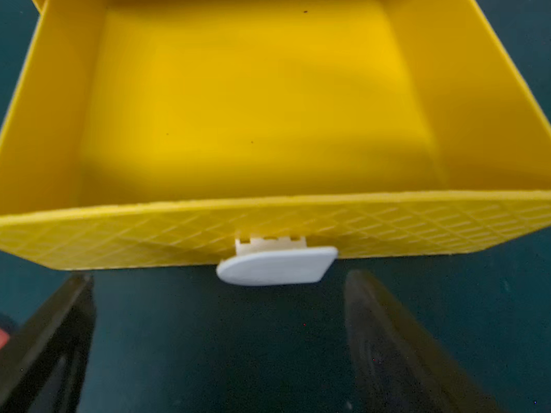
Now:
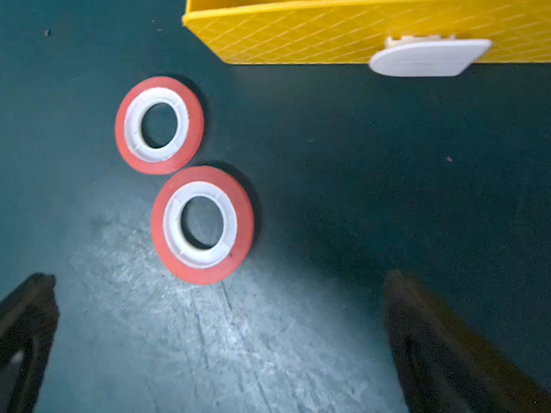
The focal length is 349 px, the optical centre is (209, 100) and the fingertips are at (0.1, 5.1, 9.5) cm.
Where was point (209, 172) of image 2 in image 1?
out of view
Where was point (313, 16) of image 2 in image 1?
[135, 222]
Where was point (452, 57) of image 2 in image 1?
[305, 264]
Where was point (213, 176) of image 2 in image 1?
out of view
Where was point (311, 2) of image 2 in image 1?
[126, 207]
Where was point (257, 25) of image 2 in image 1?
[66, 232]
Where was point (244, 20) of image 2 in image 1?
[46, 229]
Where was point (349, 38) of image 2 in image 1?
[191, 241]
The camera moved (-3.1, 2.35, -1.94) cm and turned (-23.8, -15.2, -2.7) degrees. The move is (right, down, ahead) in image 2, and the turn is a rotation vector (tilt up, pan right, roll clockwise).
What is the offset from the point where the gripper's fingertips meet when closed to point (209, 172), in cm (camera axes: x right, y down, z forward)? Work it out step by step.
In image 1: out of view, so can't triangulate
Estimated depth ≈ 18.5 cm
Right of the camera ≈ 0.0 cm
Down from the camera ≈ 3.5 cm
Offset = (right, down, depth) − fingertips = (0.0, 3.5, 18.5) − (0.1, 5.1, 9.5) = (-0.1, -1.6, 9.0) cm
Between the fingers? no
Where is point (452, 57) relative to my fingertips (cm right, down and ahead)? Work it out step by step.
In image 1: (305, 264)
Lens distortion: small, but non-square pixels can throw off triangulation
Estimated depth ≈ 14.7 cm
Right of the camera = (x − centre x) × depth / focal length = (452 − 209) × 14.7 / 349 = 10.2 cm
Down from the camera = (y − centre y) × depth / focal length = (57 − 100) × 14.7 / 349 = -1.8 cm
Offset = (right, down, depth) − fingertips = (10.2, -1.8, 14.7) − (0.1, 5.1, 9.5) = (10.1, -6.9, 5.2) cm
Between the fingers? no
